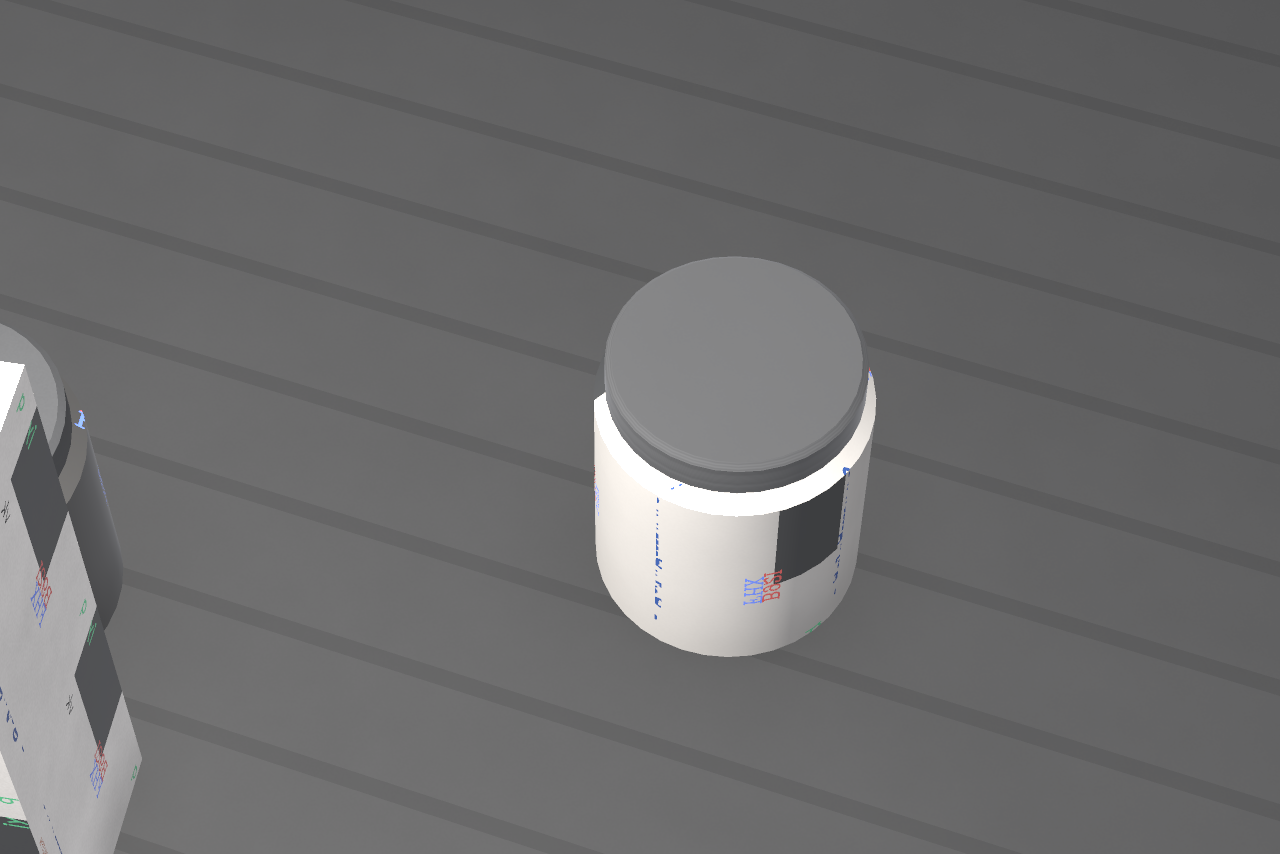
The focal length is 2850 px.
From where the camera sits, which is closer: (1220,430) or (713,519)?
(713,519)

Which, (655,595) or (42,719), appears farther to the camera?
(655,595)

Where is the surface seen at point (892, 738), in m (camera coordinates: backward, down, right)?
(-0.876, 0.096, 0.078)

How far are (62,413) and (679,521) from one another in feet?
0.594

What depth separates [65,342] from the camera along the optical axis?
0.959 m

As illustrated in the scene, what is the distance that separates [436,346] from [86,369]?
117 mm

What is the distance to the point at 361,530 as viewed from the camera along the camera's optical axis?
91.7 centimetres

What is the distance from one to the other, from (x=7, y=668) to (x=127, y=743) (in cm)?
13.3

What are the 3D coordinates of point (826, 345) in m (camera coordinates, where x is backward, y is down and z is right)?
(-0.827, -0.024, 0.054)

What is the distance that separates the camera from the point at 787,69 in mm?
1029

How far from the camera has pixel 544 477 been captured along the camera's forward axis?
36.59 inches

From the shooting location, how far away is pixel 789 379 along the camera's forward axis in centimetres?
82.0

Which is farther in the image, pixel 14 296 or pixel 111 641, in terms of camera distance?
pixel 14 296

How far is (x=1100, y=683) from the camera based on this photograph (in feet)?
2.911

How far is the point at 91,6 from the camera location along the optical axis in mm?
1044

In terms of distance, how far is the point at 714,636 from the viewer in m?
0.875

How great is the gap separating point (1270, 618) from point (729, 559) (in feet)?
0.608
